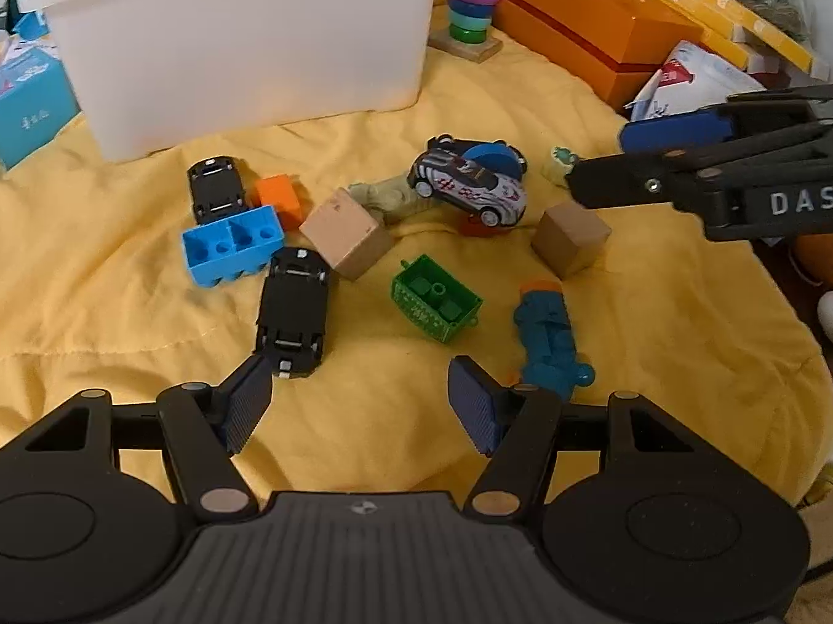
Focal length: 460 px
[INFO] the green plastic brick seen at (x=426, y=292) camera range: 8.2 inches
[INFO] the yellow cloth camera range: 8.3 inches
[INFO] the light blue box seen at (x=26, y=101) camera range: 10.9 inches
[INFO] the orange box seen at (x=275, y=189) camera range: 10.0 inches
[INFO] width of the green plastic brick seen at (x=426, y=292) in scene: 1.5 inches
